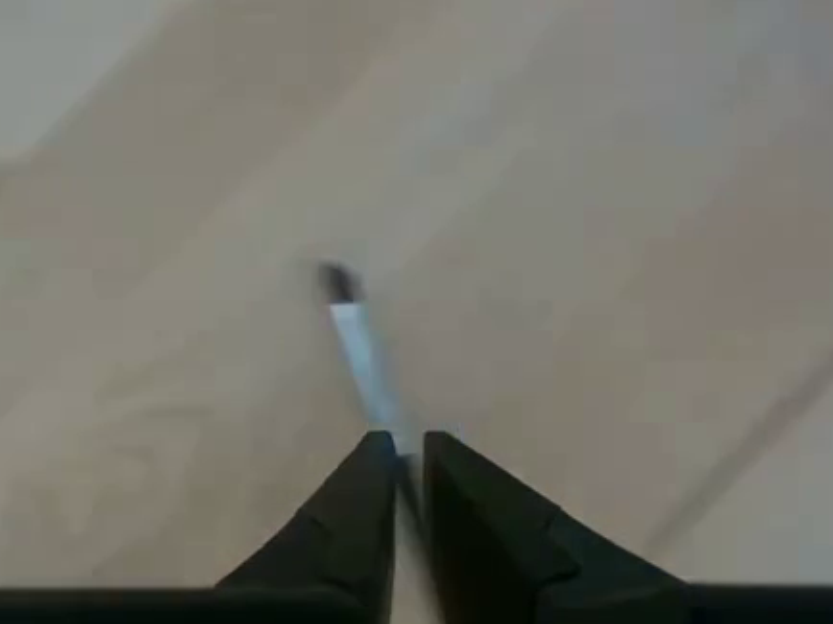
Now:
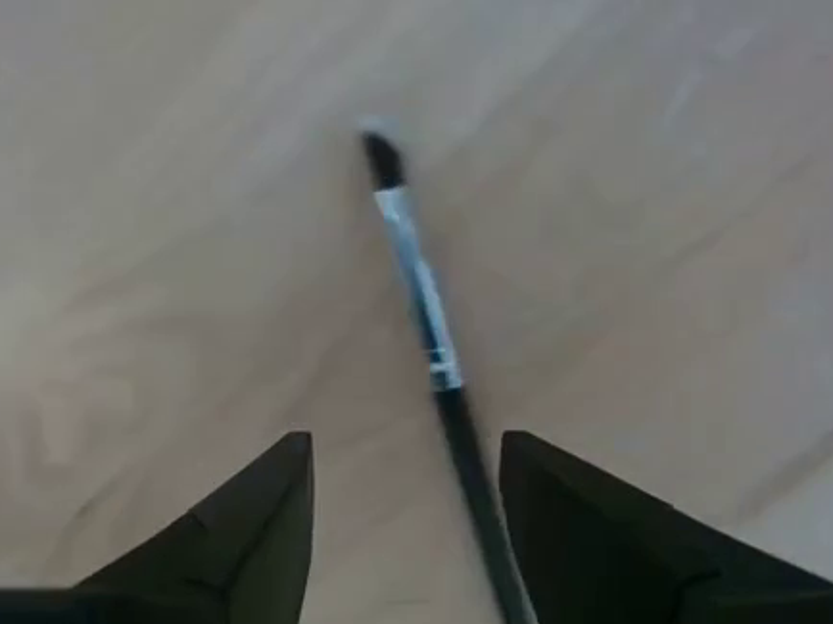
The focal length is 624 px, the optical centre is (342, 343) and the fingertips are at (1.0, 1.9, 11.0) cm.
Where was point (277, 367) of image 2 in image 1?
[257, 450]
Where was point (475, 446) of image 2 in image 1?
[415, 501]
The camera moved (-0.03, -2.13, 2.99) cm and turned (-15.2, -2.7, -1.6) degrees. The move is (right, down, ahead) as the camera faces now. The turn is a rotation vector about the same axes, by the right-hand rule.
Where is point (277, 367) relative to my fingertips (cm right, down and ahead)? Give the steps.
Match in image 1: (257, 450)
Lens distortion: small
Without the rotation = (257, 450) rotated by (15.2, 2.7, 1.6) degrees = (287, 281)
Parallax in y = 281 - 367 = -86 px
Pixels from centre = 281 - 343 = -62 px
Depth = (focal length · move down - pixels from centre · move ahead) / parallax = (624 · (-2.13) - (-62) · 2.99) / (-86) = (-1329.12 - (-185.38)) / (-86) = -1143.74 / (-86) = 13.3 cm
Right of the camera = (x - centre x) · depth / focal length = (277 - 342) · 13.3 / 624 = -1.4 cm
Down from the camera = (y - centre y) · depth / focal length = (367 - 343) · 13.3 / 624 = 0.5 cm
Offset = (right, down, depth) - fingertips = (-1.4, 0.5, 13.3) - (1.0, 1.9, 11.0) = (-2.4, -1.4, 2.3) cm
Between the fingers? no
